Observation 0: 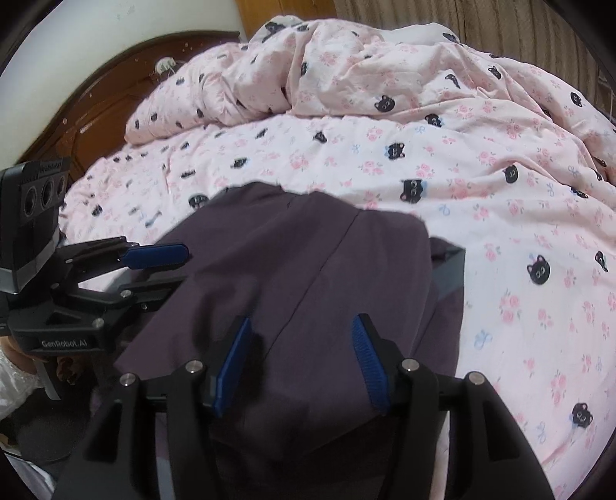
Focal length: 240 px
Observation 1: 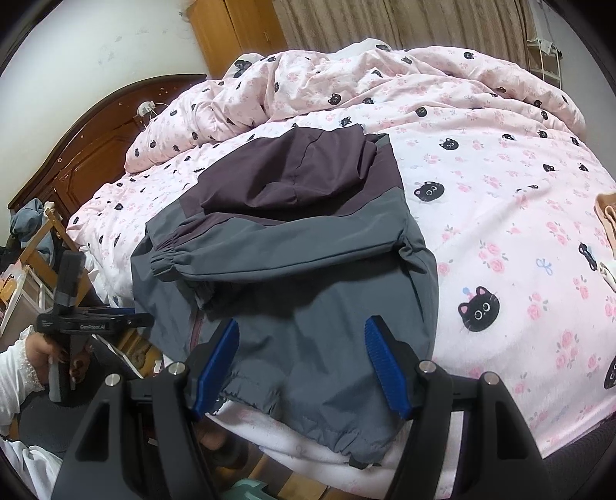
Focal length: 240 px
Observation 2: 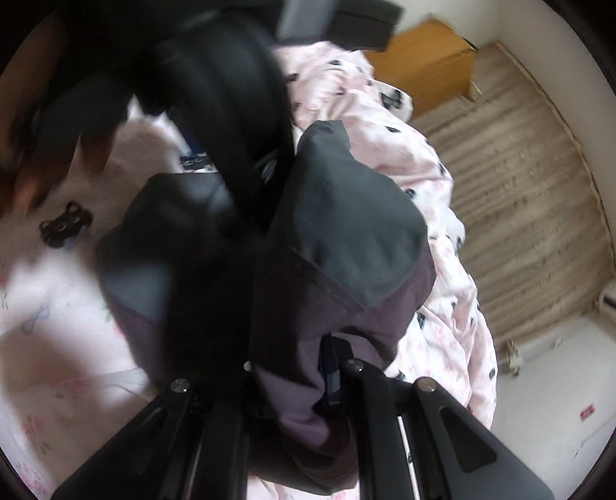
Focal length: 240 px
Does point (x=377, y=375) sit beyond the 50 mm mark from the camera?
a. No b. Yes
b
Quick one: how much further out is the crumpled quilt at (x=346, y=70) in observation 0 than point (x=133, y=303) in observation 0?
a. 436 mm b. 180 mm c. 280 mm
b
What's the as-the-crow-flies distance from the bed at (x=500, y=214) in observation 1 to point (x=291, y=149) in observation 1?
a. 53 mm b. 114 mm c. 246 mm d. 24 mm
c
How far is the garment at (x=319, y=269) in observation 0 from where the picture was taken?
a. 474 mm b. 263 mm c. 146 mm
c
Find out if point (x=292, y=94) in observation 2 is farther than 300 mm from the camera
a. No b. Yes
b
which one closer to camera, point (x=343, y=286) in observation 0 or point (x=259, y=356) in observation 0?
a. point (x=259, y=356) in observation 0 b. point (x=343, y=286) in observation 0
a
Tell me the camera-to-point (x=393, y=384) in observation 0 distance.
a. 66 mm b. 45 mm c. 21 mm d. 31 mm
a
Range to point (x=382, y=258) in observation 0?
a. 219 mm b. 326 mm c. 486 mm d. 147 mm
d
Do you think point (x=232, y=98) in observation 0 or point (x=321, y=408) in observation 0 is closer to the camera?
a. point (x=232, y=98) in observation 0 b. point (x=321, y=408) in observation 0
b
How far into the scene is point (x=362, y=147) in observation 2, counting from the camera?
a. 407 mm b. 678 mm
a
